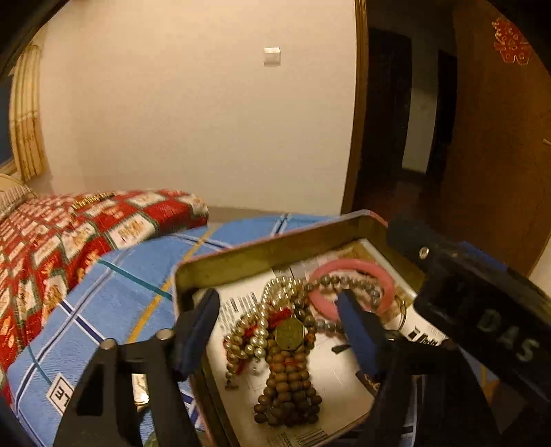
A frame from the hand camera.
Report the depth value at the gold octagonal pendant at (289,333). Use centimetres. Around 13.2 cm
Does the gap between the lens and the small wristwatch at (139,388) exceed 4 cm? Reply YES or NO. YES
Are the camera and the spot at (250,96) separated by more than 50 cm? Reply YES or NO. YES
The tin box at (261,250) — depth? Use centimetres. Around 18.5 cm
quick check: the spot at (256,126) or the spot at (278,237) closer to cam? The spot at (278,237)
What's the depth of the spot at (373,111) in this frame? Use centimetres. Around 211.4 cm
